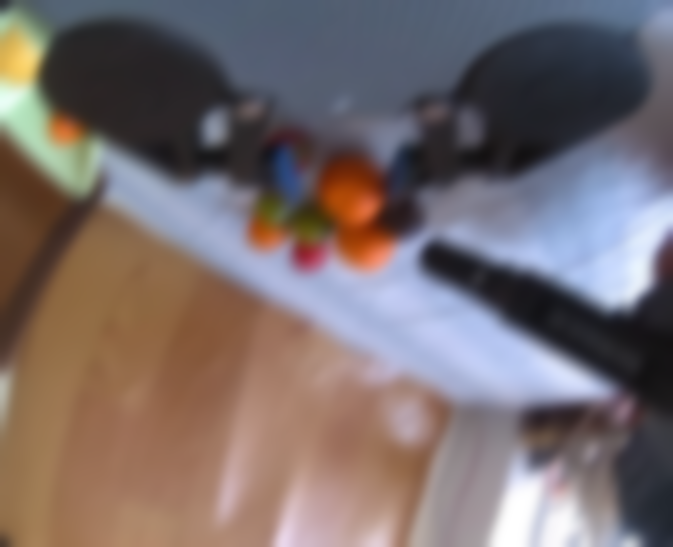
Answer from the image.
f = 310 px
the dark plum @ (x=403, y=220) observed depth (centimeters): 17.2
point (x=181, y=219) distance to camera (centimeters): 30.6
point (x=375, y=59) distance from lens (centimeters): 4.2
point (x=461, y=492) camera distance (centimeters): 58.8
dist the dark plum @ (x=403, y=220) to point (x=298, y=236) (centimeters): 7.7
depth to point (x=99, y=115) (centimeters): 4.5
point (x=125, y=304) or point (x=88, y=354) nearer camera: point (x=88, y=354)
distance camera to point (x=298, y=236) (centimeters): 21.3
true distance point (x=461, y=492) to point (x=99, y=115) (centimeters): 84.3
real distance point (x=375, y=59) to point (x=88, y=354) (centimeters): 39.8
